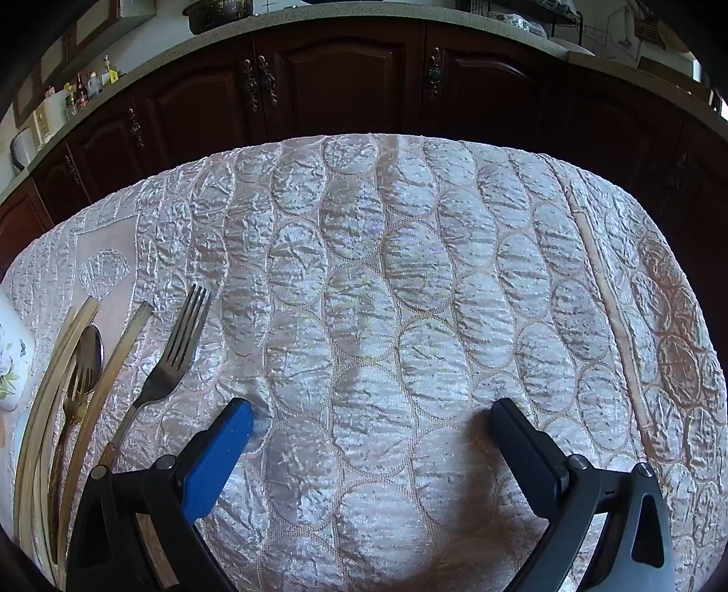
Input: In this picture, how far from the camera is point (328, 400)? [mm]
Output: The depth is 107 millimetres.
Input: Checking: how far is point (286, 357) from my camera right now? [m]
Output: 0.117 metres, roughly.
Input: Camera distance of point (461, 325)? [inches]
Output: I'd say 4.7 inches.
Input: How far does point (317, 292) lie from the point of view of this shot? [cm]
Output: It's about 13.0 centimetres away.
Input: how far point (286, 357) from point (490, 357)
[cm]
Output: 8.9 centimetres
